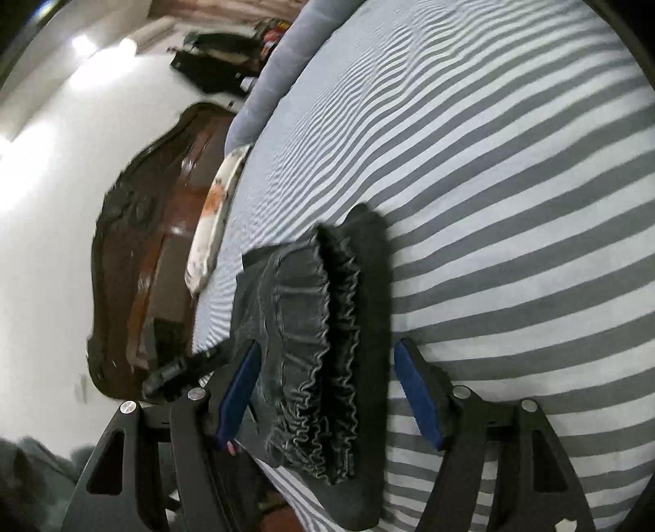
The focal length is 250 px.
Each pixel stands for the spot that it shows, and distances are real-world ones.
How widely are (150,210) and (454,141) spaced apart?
1.594m

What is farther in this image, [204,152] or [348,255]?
[204,152]

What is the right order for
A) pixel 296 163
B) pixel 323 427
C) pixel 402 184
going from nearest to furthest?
pixel 323 427
pixel 402 184
pixel 296 163

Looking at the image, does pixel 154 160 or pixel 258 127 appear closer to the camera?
pixel 258 127

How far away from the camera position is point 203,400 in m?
0.068

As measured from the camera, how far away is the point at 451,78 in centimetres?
11.2

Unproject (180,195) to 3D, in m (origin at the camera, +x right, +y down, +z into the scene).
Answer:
(-0.872, -0.493, 1.279)

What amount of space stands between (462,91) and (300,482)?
33.1 cm

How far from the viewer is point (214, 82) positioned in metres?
1.554

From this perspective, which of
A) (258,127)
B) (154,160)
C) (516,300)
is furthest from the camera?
(154,160)

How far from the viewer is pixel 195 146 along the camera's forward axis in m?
1.386

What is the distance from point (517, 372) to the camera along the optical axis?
0.216ft

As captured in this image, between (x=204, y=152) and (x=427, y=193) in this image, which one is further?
(x=204, y=152)

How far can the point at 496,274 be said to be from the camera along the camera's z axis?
82 mm

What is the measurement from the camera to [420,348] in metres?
0.106

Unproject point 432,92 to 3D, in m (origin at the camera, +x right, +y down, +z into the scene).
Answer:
(0.072, -0.126, 0.127)

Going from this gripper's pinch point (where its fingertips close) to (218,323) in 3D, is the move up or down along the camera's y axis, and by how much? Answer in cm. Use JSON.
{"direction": "down", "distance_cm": 6.5}

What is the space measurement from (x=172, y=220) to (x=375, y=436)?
1.499 m

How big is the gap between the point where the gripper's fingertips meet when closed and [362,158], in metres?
0.144

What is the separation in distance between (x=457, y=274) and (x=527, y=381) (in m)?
0.054

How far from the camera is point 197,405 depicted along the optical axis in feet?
0.212

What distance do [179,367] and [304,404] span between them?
0.230 metres

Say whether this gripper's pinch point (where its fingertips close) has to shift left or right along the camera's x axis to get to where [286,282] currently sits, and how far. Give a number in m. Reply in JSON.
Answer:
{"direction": "left", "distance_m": 0.022}

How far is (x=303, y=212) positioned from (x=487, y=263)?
204 millimetres

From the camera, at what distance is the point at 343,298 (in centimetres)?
12.2

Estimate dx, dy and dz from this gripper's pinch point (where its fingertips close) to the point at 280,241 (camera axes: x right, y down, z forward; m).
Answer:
(-0.055, -0.080, 0.165)

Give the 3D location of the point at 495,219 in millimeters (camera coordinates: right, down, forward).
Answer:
(70, -24, 85)
